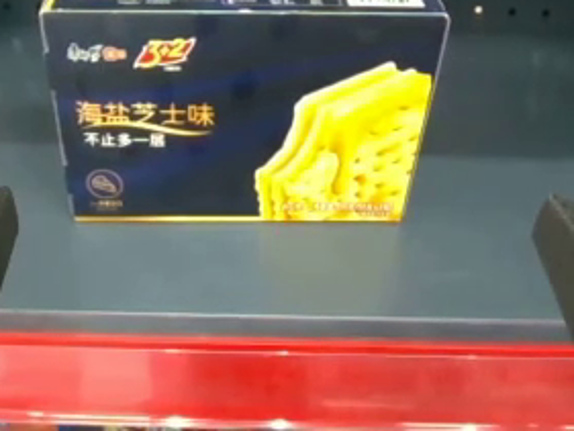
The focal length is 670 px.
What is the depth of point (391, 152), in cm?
29.0
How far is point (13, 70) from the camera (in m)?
0.440
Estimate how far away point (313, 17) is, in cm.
25.7
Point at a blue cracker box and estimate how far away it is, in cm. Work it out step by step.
Position in the image: (244, 90)
Endpoints: (53, 100), (429, 104)
Size in pixels = √((429 - 53)² + (104 - 100)²) = 376 px
Actual size ≈ 15.7 cm
Distance from the camera = focal length × actual size / size in pixels = 670 × 15.7 / 376 = 28.0 cm
